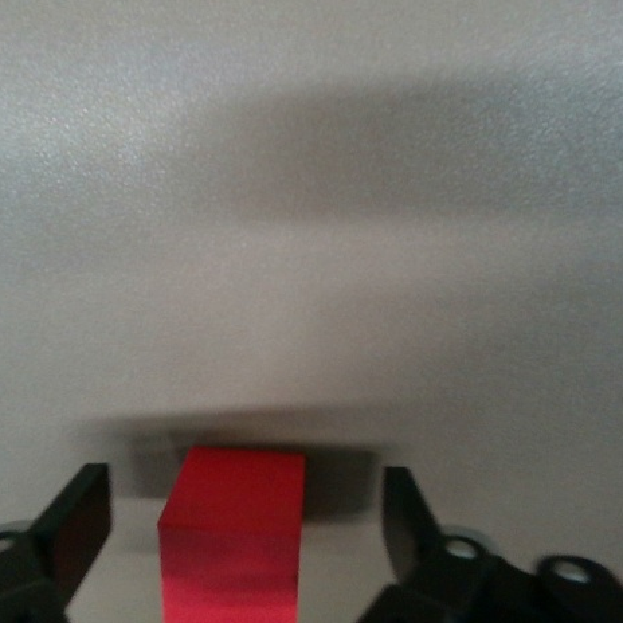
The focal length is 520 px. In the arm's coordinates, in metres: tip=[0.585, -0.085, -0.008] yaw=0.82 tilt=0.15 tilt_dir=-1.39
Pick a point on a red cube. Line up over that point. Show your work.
Red cube: pixel (231, 533)
Where the gripper would land: (245, 503)
Offset right in the picture ≈ 0.004 m
Offset up in the picture ≈ 0.021 m, after correcting for the viewing angle (in raw pixels, the point is below the landing spot)
Picture right, in the arm's axes = (cos(yaw), sin(yaw)) = (cos(0.82), sin(0.82)) = (0.682, 0.731)
Picture up, in the arm's axes = (-sin(yaw), cos(yaw)) = (-0.731, 0.682)
Move = offset right × picture right + offset up × picture up = 0.004 × (0.682, 0.731) + 0.021 × (-0.731, 0.682) = (-0.013, 0.017) m
Goal = tip + move = (0.585, -0.085) + (-0.013, 0.017) = (0.572, -0.068) m
Length of the move = √((-0.013)² + 0.017²) = 0.021 m
Already lined up (within 0.02 m)? 0.021 ≥ 0.02, so no
